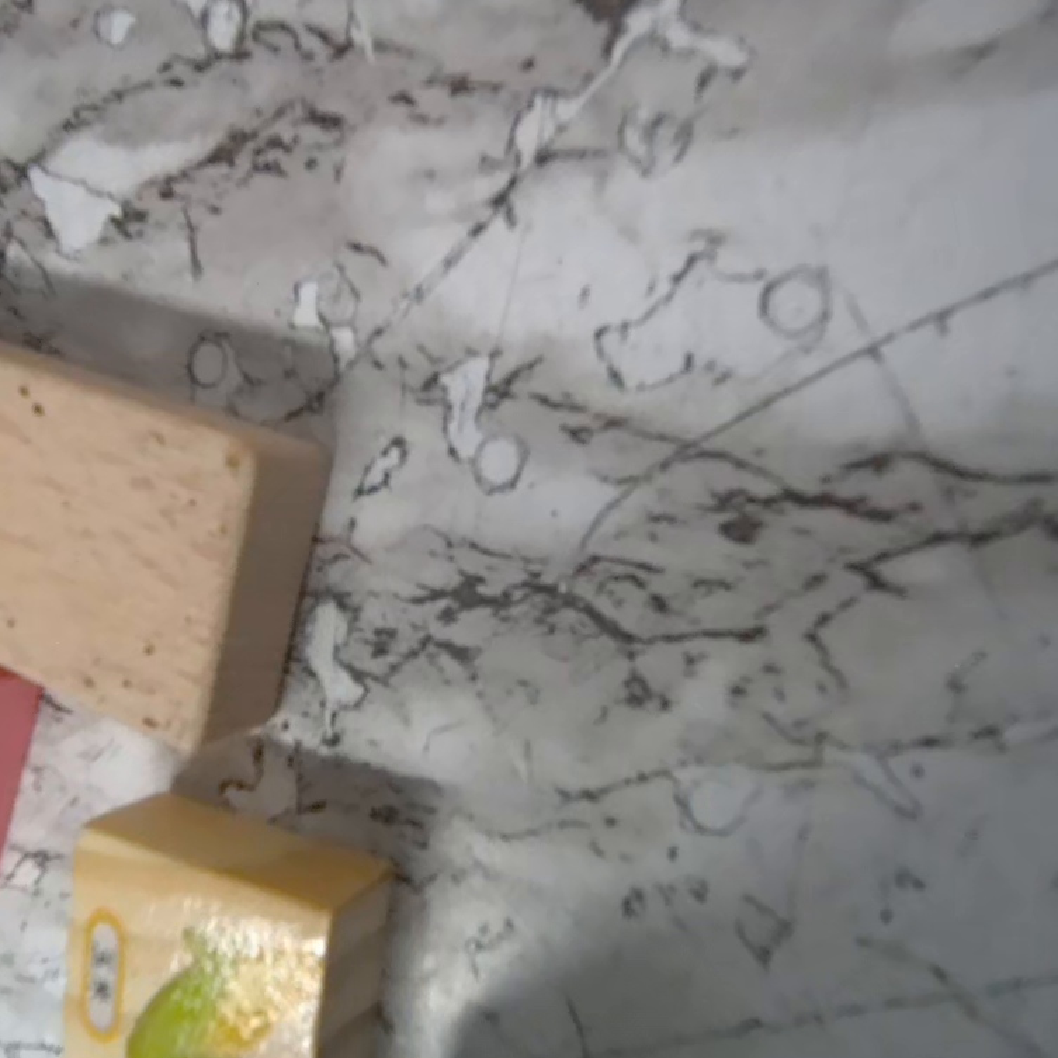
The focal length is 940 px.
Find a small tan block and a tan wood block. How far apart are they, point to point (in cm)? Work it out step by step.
Small tan block: pixel (231, 918), depth ≈ 8.9 cm
Tan wood block: pixel (82, 526), depth ≈ 9.2 cm
Gap in the image plane ≈ 3.8 cm
Depth gap = 9.2 − 8.9 = 0.3 cm
Distance = √(gap in the image plane² + depth gap²) = √(3.8² + 0.3²) = 3.8 cm
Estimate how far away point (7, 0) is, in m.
0.108
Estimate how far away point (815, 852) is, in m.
0.083
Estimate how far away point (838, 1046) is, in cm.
8.3
